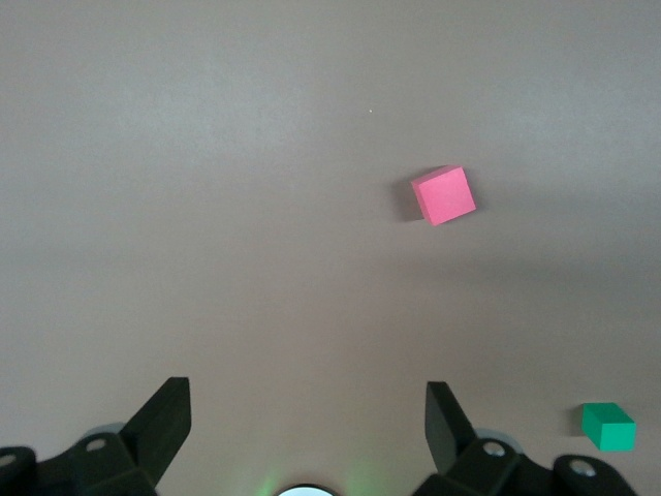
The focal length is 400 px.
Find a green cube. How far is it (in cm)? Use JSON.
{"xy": [608, 426], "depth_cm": 60.1}
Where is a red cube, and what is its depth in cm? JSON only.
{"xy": [443, 195], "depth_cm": 51.4}
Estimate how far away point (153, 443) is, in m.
0.121
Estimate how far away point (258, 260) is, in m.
0.607
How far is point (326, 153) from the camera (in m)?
0.563
